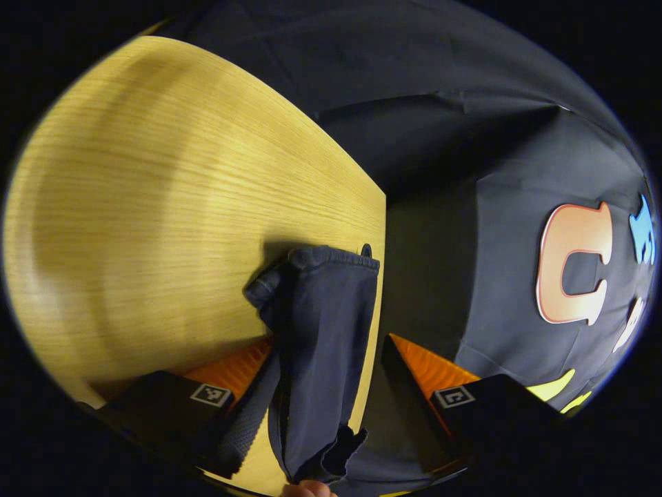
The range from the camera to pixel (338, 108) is 346mm.
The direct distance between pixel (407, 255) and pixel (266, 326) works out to 325mm.
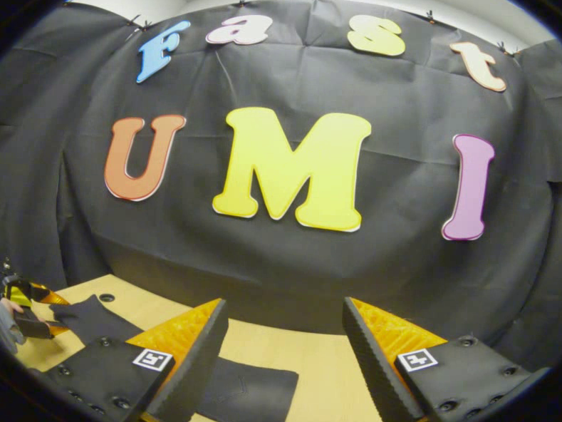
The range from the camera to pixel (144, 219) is 600mm.
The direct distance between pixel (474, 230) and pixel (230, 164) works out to 663mm.
